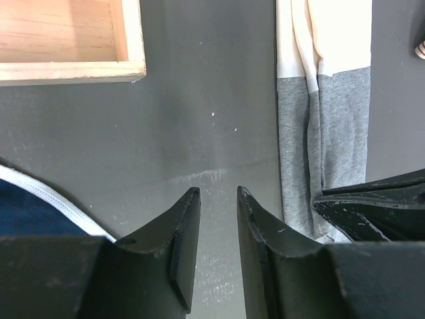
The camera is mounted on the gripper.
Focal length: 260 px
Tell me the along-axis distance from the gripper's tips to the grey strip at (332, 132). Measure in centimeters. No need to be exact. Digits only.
7
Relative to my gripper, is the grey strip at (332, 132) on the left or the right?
right
